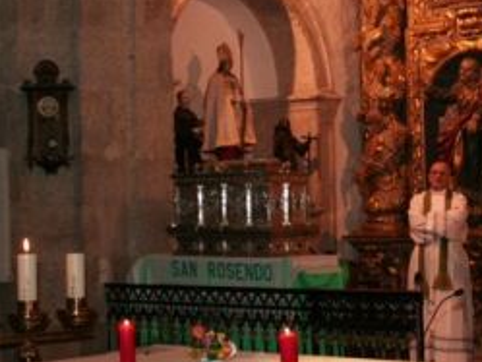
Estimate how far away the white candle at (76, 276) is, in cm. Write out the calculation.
Endpoints: (75, 252), (76, 300)
Actual span ≈ 22.1 cm
Span in pixels = √((76 − 75)² + (300 − 252)²) = 48 px
Focal length ≈ 1160 px
Distance from the camera = focal length × actual span / span in pixels = 1160 × 22.1 / 48 = 534.1 cm
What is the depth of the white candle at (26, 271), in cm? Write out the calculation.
Endpoints: (26, 237), (26, 304)
Actual span ≈ 29.7 cm
Span in pixels = 304 − 237 = 67 px
Distance from the camera = focal length × actual span / span in pixels = 1160 × 29.7 / 67 = 514.2 cm
